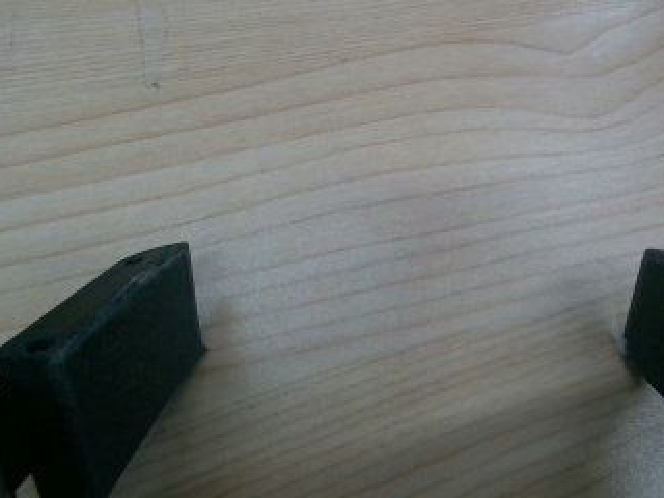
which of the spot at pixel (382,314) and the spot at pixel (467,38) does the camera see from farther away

The spot at pixel (467,38).

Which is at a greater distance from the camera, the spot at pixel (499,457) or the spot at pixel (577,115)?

The spot at pixel (577,115).

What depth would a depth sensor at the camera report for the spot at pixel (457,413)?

Around 9.3 cm.

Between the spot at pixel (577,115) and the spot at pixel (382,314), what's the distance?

Around 8.0 cm.

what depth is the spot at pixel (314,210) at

Around 11.4 cm.

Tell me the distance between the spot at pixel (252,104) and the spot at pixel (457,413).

Around 9.7 cm.

